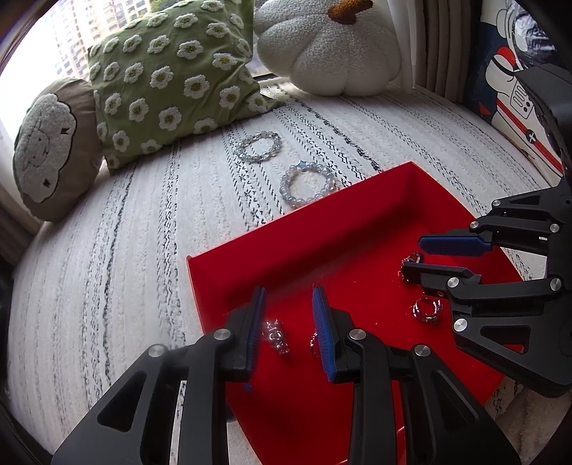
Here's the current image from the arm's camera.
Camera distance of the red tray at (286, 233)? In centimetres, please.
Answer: ~16.0 centimetres
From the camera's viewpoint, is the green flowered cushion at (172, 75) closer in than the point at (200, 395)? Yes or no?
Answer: no
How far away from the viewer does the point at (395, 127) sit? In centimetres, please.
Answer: ~30.5 centimetres
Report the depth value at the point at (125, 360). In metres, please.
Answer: ~0.148 metres
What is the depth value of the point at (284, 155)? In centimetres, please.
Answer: ~28.3 centimetres
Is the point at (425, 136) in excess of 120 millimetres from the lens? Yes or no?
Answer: yes
